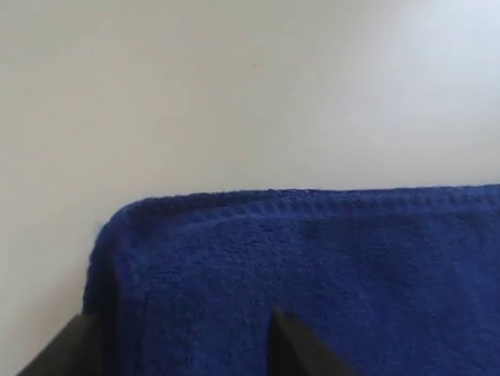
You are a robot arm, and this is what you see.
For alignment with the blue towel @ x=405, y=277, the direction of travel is right.
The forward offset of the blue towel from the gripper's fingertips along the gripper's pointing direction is 5 cm.
